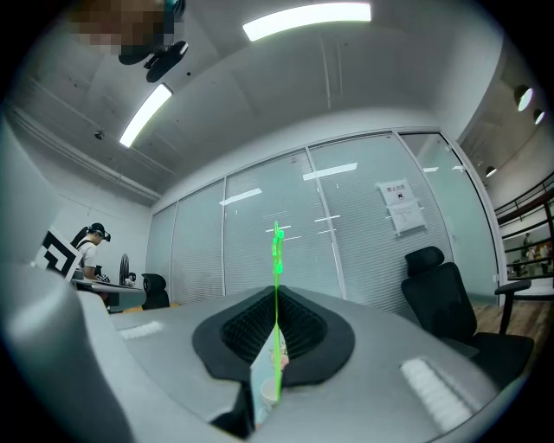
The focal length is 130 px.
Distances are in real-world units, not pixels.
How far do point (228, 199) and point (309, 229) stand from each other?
1.071 metres

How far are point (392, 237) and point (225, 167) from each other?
2177mm

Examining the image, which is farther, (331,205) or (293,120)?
(293,120)

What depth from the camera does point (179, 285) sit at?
149.0cm

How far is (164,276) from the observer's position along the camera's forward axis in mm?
1650

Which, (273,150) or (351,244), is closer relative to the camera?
(351,244)

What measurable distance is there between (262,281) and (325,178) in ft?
3.805

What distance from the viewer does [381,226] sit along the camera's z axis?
94.6 cm

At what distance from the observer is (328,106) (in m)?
1.526

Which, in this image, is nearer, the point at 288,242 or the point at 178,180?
the point at 288,242

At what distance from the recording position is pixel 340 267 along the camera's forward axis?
0.957 metres

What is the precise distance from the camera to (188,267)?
151.4cm

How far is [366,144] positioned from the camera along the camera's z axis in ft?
3.939

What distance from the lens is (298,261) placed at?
3.562 feet

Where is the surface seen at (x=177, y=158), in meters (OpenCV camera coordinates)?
(-2.374, -1.475, 2.494)

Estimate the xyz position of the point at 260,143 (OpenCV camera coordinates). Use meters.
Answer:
(-0.234, -1.113, 1.711)

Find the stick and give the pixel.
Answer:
(277,260)

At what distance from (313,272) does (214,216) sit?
1.339 meters
